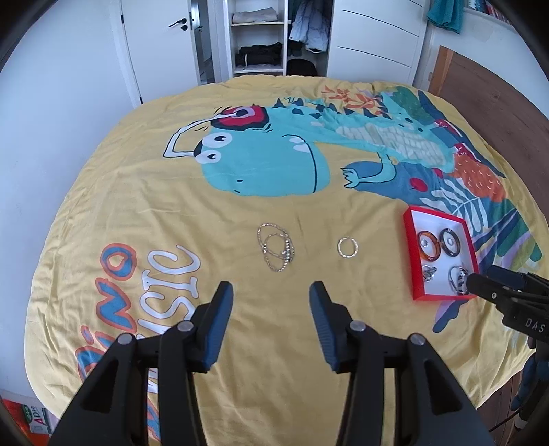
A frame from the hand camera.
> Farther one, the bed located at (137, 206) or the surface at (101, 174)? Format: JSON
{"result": "surface at (101, 174)"}
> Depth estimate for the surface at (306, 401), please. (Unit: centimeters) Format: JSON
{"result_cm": 23.8}
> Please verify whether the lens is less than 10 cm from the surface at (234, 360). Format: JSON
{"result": false}
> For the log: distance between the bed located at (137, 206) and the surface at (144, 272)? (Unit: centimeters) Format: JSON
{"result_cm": 18.0}
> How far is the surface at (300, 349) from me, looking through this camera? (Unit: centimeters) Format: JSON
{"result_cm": 28.7}
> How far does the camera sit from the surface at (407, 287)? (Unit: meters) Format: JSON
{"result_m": 0.334}
